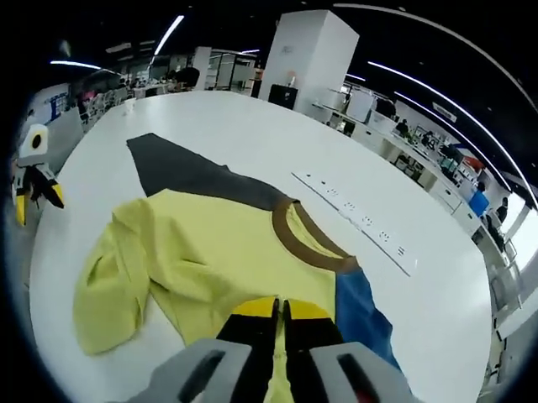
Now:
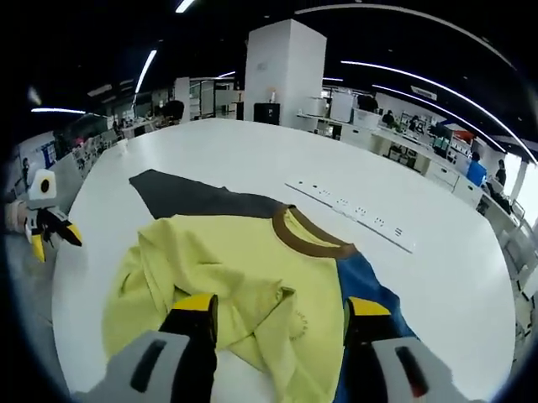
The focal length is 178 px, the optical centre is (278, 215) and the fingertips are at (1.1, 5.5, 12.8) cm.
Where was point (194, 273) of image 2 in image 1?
[173, 269]
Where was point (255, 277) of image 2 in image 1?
[244, 282]
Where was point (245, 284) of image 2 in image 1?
[232, 289]
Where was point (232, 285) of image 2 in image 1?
[216, 288]
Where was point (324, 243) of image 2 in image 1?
[325, 251]
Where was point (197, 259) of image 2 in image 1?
[179, 254]
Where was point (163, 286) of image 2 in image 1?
[136, 280]
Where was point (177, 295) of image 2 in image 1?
[156, 291]
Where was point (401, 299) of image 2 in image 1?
[394, 327]
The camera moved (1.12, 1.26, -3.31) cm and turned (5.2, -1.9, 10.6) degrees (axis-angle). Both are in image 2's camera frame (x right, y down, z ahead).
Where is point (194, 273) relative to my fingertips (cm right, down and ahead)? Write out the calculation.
In image 1: (173, 269)
Lens distortion: too large to triangulate
Estimated depth ≈ 15.1 cm
Right of the camera ≈ -8.0 cm
Down from the camera ≈ 5.6 cm
From the fingertips = (right, down, depth) - fingertips = (-8.0, 5.6, 15.1) - (1.1, 5.5, 12.8) = (-9.1, 0.1, 2.3) cm
Between the fingers? no
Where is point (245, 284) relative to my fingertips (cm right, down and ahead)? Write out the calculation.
In image 1: (232, 289)
Lens distortion: too large to triangulate
Estimated depth ≈ 14.9 cm
Right of the camera ≈ -2.9 cm
Down from the camera ≈ 6.2 cm
From the fingertips = (right, down, depth) - fingertips = (-2.9, 6.2, 14.9) - (1.1, 5.5, 12.8) = (-4.0, 0.7, 2.1) cm
Between the fingers? no
